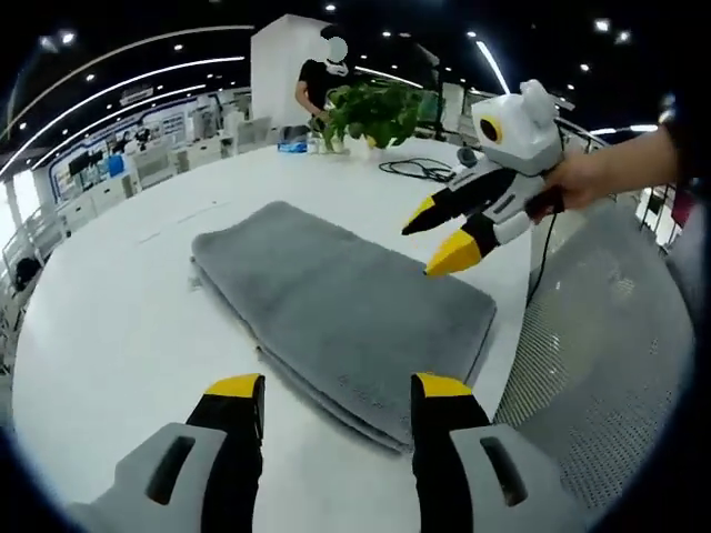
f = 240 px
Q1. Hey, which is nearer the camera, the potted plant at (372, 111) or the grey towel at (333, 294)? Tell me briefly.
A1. Going with the grey towel.

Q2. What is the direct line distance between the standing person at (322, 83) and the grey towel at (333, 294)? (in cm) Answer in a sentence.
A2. My estimate is 167.6 centimetres.

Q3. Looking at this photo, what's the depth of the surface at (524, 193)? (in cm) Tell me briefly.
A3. Roughly 14.5 centimetres.

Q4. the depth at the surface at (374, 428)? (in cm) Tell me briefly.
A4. About 13.1 centimetres.

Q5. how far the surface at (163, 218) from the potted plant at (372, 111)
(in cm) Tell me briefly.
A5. Best guess: 65.1 centimetres.

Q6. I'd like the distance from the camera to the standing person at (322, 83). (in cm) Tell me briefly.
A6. Estimated at 125.7 centimetres.

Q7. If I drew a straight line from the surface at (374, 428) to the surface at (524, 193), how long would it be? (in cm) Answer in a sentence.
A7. The distance is about 21.0 centimetres.

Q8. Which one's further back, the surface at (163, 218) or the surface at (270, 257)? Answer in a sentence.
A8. The surface at (163, 218) is further.

